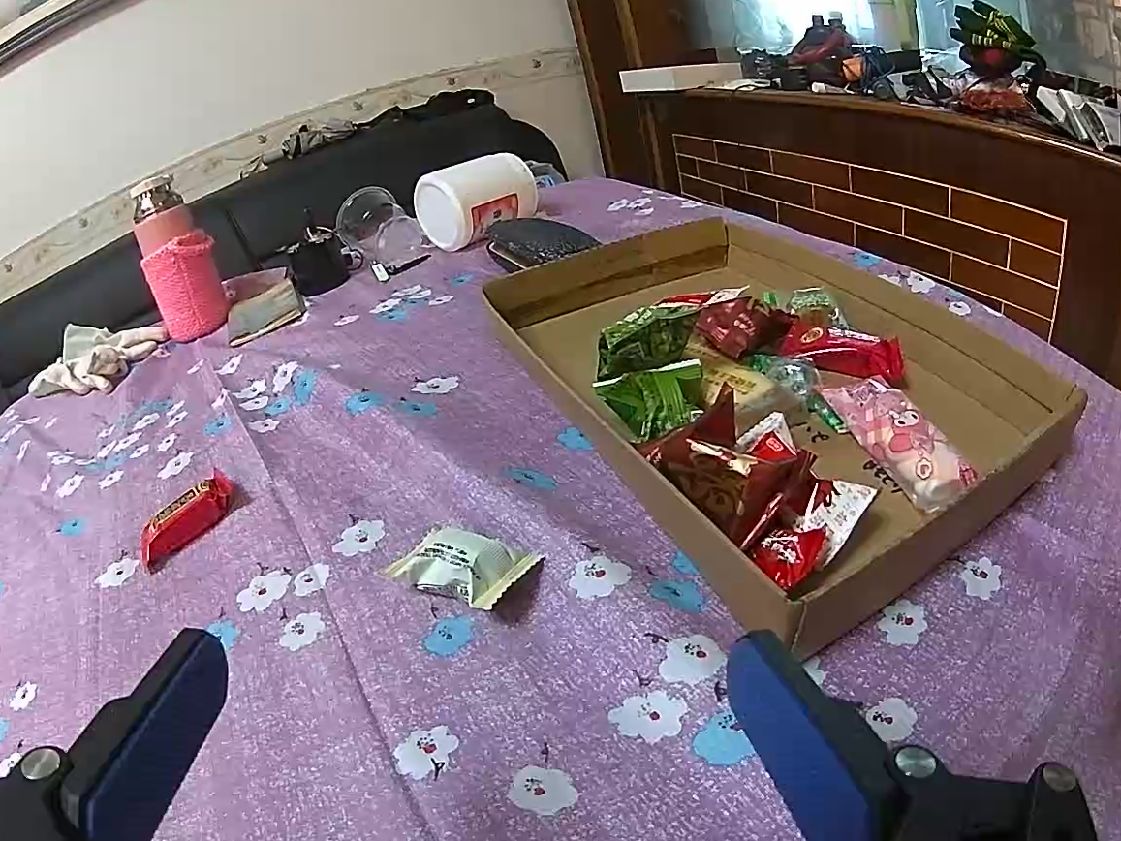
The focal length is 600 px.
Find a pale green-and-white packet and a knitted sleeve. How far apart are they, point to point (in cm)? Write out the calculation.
Pale green-and-white packet: pixel (464, 562), depth ~ 21.2 cm
Knitted sleeve: pixel (178, 264), depth ~ 55.2 cm
Offset across the image ~ 39.7 cm
Depth offset = 55.2 - 21.2 = 34.0 cm
Distance = sqrt(offset across the image**2 + depth offset**2) = sqrt(39.7**2 + 34.0**2) = 52.3 cm
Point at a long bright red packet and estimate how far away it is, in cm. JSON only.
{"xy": [840, 343], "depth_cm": 26.7}
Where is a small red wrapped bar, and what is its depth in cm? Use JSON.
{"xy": [183, 515], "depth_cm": 29.5}
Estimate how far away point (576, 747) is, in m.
0.164
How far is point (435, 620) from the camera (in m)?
0.220
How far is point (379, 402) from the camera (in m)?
0.326
